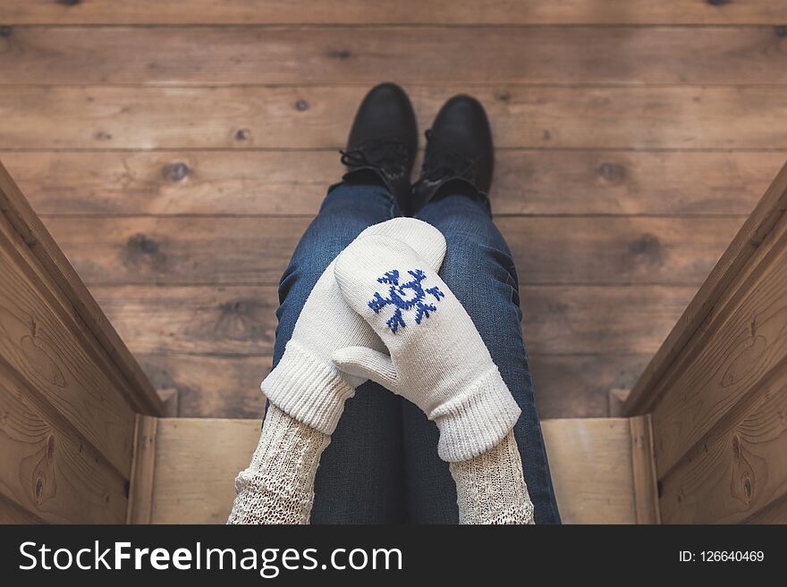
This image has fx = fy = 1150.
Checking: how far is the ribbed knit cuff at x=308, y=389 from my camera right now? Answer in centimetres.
125 centimetres

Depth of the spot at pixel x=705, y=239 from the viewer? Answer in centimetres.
184 centimetres

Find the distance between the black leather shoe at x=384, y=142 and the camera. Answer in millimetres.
1820 millimetres

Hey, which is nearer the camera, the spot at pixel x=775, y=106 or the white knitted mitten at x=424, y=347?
the white knitted mitten at x=424, y=347

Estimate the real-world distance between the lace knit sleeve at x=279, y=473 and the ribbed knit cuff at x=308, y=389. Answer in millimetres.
98 millimetres

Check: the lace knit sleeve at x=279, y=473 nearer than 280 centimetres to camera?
yes

